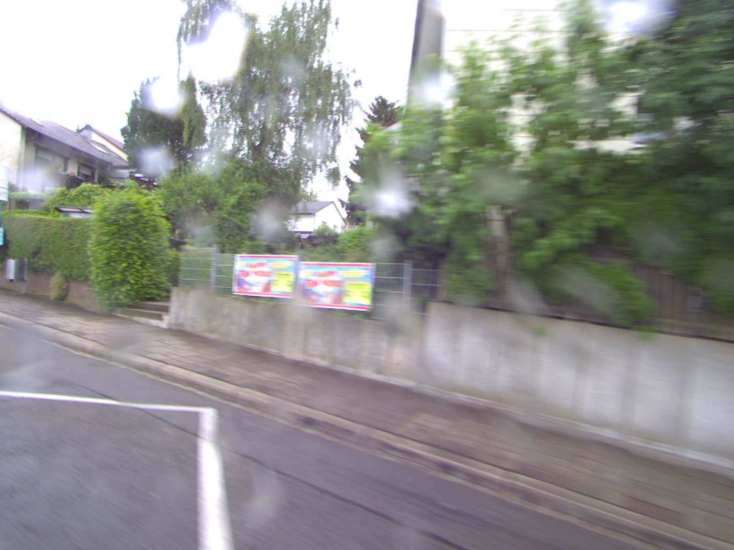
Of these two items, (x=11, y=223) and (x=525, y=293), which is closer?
(x=525, y=293)

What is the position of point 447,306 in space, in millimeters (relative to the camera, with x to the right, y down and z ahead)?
(1082, 413, 6173)

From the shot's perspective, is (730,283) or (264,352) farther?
(264,352)

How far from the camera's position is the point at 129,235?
32.7 feet

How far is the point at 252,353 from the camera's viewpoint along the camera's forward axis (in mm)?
7582

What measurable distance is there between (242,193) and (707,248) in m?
13.7

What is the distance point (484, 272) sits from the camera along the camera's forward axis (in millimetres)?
5789

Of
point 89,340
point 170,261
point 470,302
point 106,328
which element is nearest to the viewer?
point 470,302

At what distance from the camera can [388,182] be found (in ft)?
19.8

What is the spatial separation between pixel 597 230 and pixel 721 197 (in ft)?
3.73

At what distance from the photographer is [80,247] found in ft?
34.9

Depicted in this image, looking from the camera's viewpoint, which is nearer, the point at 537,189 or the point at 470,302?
the point at 537,189

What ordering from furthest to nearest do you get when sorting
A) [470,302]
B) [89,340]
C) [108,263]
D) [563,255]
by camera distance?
[108,263], [89,340], [470,302], [563,255]

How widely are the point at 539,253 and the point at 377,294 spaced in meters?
2.55

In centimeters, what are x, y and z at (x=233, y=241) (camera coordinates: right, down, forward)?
(-435, -105, 1463)

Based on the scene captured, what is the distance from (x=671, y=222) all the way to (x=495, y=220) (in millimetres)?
2204

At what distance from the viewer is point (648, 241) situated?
197 inches

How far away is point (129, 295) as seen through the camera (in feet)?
32.9

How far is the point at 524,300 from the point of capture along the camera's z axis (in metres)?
5.73

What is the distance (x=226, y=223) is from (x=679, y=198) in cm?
1243

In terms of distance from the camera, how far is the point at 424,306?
6.43 m

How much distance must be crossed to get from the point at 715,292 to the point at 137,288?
404 inches

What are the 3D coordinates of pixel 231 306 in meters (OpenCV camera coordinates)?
(-2.46, 0.55, 8.13)
